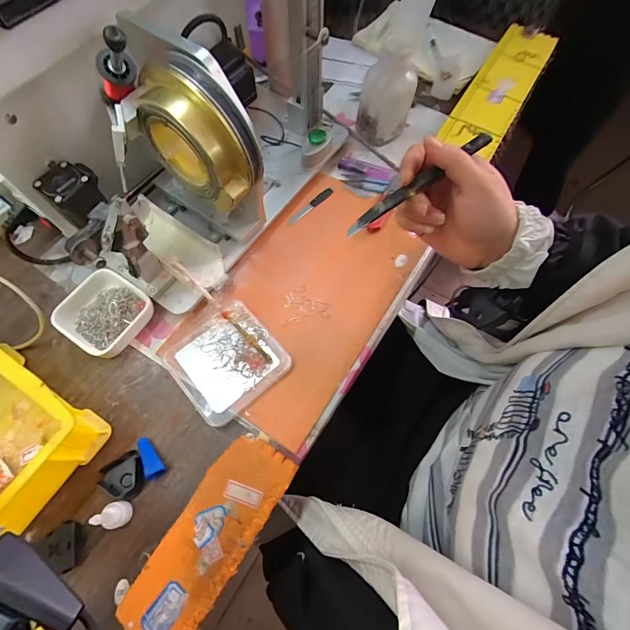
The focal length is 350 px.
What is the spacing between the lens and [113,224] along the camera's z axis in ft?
0.94

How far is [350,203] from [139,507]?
421mm

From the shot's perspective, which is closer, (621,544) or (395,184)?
(621,544)

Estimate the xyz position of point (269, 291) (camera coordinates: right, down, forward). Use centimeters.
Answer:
(-5.5, -2.8, 41.6)

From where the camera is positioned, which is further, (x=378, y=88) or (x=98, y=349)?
(x=378, y=88)

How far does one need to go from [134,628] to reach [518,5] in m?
1.02

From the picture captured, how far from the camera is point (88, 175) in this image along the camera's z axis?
13.50 inches

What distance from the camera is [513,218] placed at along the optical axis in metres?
0.28

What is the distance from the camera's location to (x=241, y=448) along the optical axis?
339 mm

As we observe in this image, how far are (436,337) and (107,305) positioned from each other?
412mm

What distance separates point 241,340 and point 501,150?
440 millimetres

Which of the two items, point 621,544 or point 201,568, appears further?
point 201,568

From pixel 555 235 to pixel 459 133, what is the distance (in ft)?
0.88

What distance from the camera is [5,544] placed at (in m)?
0.22

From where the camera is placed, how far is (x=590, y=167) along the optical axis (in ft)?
3.58

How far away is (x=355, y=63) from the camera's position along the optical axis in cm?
57.0

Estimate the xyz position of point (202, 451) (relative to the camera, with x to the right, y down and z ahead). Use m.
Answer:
(-0.113, 0.137, 0.348)

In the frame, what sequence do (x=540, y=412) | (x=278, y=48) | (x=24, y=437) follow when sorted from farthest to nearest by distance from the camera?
(x=278, y=48)
(x=24, y=437)
(x=540, y=412)

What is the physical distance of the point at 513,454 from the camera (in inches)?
9.61

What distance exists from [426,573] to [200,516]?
0.20 metres

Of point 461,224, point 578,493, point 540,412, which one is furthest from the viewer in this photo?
point 461,224

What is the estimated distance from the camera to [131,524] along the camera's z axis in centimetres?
32.6

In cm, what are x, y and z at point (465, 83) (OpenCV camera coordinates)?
(24.1, -37.0, 55.6)
